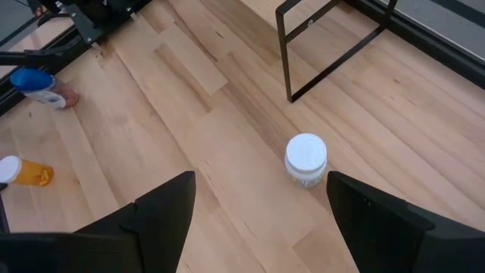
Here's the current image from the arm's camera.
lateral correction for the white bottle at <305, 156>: Right: 6.0 centimetres.
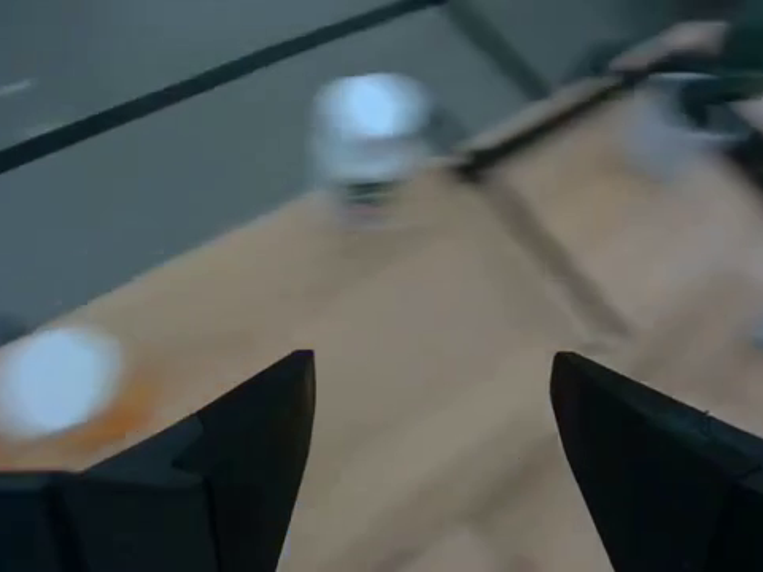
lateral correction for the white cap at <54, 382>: Left: 17.0 centimetres.
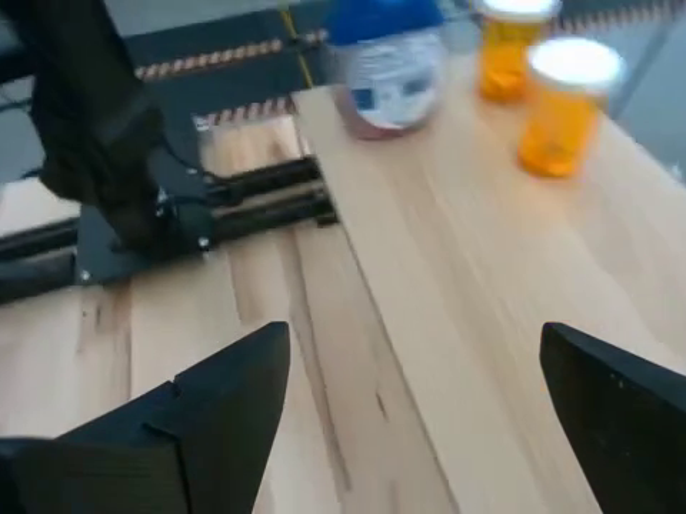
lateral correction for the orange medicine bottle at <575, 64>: Right: 8.9 centimetres.
